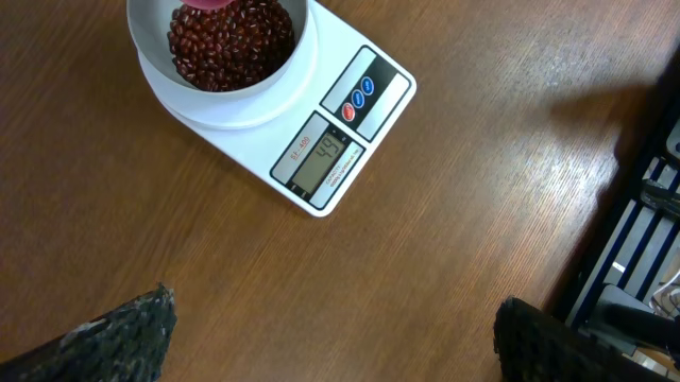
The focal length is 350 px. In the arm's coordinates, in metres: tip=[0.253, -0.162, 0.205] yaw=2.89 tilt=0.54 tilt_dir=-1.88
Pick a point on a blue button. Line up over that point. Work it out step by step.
Blue button: at (367, 83)
Where the gripper would land: (330, 248)
Offset right in the image ≈ 0.030 m
Offset up in the image ≈ 0.146 m
Image right, in the arm's axes = (cos(yaw), sin(yaw)) = (cos(2.89), sin(2.89)) = (-0.969, 0.249)
Image up, in the arm's axes = (-sin(yaw), cos(yaw)) = (-0.249, -0.969)
Move = offset right * image right + offset up * image up = 0.030 * (-0.969, 0.249) + 0.146 * (-0.249, -0.969) = (-0.065, -0.134) m
New position = tip + move = (0.253, -0.162) + (-0.065, -0.134) = (0.188, -0.296) m
Length of the move = sqrt((-0.065)^2 + (-0.134)^2) = 0.149 m
Lined up before the move (within 0.02 m)? 0.149 >= 0.02, so no
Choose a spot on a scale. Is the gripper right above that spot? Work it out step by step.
Scale: at (301, 133)
Where the gripper would land: (330, 248)
Offset right in the image ≈ -0.027 m
Offset up in the image ≈ 0.100 m
Image right, in the arm's axes = (cos(yaw), sin(yaw)) = (cos(2.89), sin(2.89)) = (-0.969, 0.249)
Image up, in the arm's axes = (-sin(yaw), cos(yaw)) = (-0.249, -0.969)
Move = offset right * image right + offset up * image up = -0.027 * (-0.969, 0.249) + 0.100 * (-0.249, -0.969) = (0.001, -0.104) m
New position = tip + move = (0.253, -0.162) + (0.001, -0.104) = (0.254, -0.266) m
Length of the move = sqrt(0.001^2 + (-0.104)^2) = 0.104 m
Lined up (within 0.02 m)? 0.104 >= 0.02, so no
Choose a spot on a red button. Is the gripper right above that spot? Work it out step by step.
Red button: at (347, 109)
Where the gripper would land: (330, 248)
Offset right in the image ≈ 0.013 m
Offset up in the image ≈ 0.122 m
Image right, in the arm's axes = (cos(yaw), sin(yaw)) = (cos(2.89), sin(2.89)) = (-0.969, 0.249)
Image up, in the arm's axes = (-sin(yaw), cos(yaw)) = (-0.249, -0.969)
Move = offset right * image right + offset up * image up = 0.013 * (-0.969, 0.249) + 0.122 * (-0.249, -0.969) = (-0.043, -0.115) m
New position = tip + move = (0.253, -0.162) + (-0.043, -0.115) = (0.210, -0.277) m
Length of the move = sqrt((-0.043)^2 + (-0.115)^2) = 0.123 m
Lined up (within 0.02 m)? 0.123 >= 0.02, so no
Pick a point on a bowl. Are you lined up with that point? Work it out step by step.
Bowl: at (142, 22)
Where the gripper would land: (330, 248)
Offset right in the image ≈ -0.134 m
Offset up in the image ≈ 0.162 m
Image right, in the arm's axes = (cos(yaw), sin(yaw)) = (cos(2.89), sin(2.89)) = (-0.969, 0.249)
Image up, in the arm's axes = (-sin(yaw), cos(yaw)) = (-0.249, -0.969)
Move = offset right * image right + offset up * image up = -0.134 * (-0.969, 0.249) + 0.162 * (-0.249, -0.969) = (0.090, -0.190) m
New position = tip + move = (0.253, -0.162) + (0.090, -0.190) = (0.343, -0.352) m
Length of the move = sqrt(0.090^2 + (-0.190)^2) = 0.210 m
Lined up (within 0.02 m)? 0.210 >= 0.02, so no
